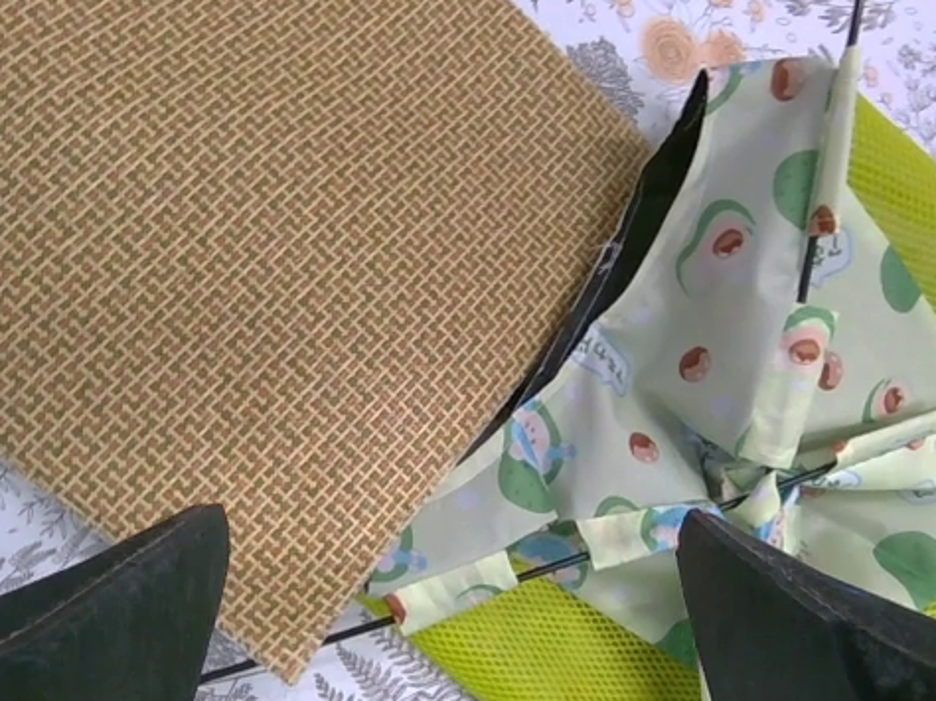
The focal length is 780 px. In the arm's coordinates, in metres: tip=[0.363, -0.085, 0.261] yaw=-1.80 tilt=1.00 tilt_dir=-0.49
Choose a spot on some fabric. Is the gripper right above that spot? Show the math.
Fabric: at (202, 243)
Going straight down, the gripper lands at: (291, 507)
Gap right in the image ≈ -0.038 m
Gap up in the image ≈ 0.112 m
Image right, in the arm's axes = (cos(yaw), sin(yaw)) = (cos(-1.80), sin(-1.80)) = (-0.227, -0.974)
Image up, in the arm's axes = (-sin(yaw), cos(yaw)) = (0.974, -0.227)
Move = gap right × image right + gap up × image up = -0.038 × (-0.227, -0.974) + 0.112 × (0.974, -0.227) = (0.118, 0.012) m
Target = tip + move = (0.363, -0.085) + (0.118, 0.012) = (0.481, -0.073) m
Length of the move = √(0.118² + 0.012²) = 0.119 m
Lined up (within 0.02 m)? 0.119 ≥ 0.02, so no
